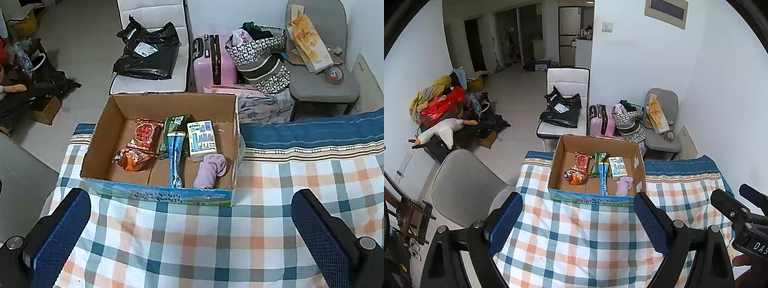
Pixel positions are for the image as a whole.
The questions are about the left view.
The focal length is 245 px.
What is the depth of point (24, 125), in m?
1.818
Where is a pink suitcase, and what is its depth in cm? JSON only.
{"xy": [212, 63], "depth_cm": 124.2}
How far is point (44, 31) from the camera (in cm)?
298.9
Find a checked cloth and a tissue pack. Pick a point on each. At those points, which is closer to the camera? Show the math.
Checked cloth: at (212, 267), depth: about 44.0 cm
Tissue pack: at (201, 138), depth: about 58.8 cm
Depths: 44.0 < 58.8
Answer: checked cloth
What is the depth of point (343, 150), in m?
0.555
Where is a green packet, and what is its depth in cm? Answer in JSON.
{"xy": [171, 127], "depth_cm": 62.1}
